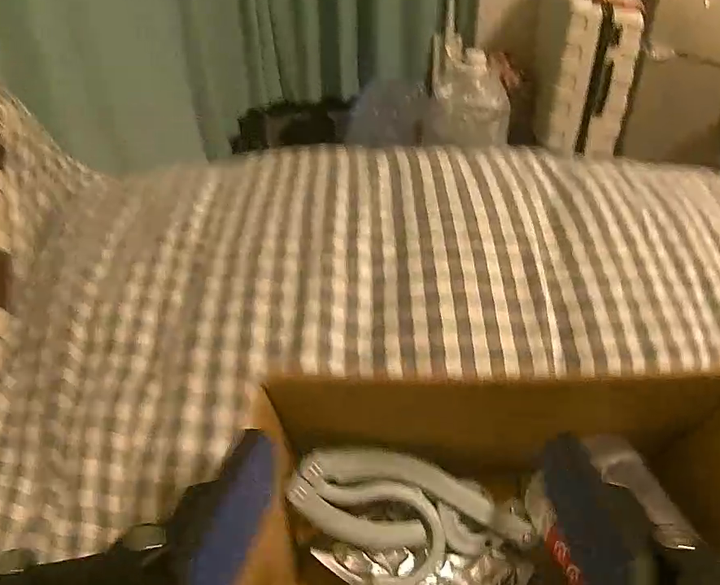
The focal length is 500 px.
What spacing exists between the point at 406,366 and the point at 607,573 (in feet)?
0.752

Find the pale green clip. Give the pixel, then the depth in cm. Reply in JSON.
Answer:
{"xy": [379, 499], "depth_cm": 22.0}

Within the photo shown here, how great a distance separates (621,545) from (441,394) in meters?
0.113

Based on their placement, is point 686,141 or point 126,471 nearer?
point 126,471

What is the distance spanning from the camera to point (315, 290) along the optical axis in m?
0.344

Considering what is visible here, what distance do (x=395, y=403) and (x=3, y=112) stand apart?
35.8 centimetres

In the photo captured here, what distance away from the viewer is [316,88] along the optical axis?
200.2cm

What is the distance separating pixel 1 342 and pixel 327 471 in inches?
8.64

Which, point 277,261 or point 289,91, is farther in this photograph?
point 289,91

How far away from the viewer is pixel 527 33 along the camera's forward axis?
5.655ft

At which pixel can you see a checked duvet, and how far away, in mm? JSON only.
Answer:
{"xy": [469, 259], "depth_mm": 353}

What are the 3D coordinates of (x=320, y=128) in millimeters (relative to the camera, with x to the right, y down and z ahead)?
(-160, -627, 1847)

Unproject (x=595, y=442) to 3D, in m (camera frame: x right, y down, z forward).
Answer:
(0.109, 0.070, 0.209)

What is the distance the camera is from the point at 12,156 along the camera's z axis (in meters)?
0.300

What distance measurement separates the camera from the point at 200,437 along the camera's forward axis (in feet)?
0.903

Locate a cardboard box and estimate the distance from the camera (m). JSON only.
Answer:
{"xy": [493, 413], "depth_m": 0.197}

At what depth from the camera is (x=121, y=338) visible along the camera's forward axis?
1.078ft

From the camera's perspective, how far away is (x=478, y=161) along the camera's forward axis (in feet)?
1.474

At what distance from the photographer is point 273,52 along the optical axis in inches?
73.46

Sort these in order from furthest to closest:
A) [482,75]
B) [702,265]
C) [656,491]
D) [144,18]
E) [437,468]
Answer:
[482,75] > [144,18] > [702,265] > [437,468] > [656,491]
